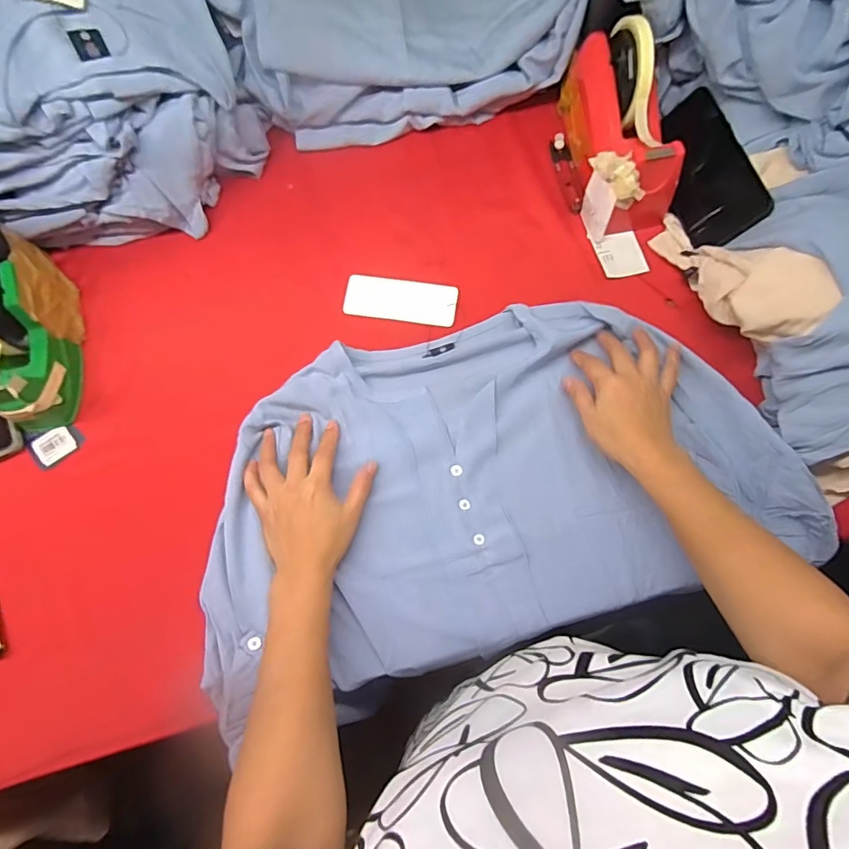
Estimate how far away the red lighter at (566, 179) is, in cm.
57.6
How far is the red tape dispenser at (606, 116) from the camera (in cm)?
52.7
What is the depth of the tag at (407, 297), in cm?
54.3
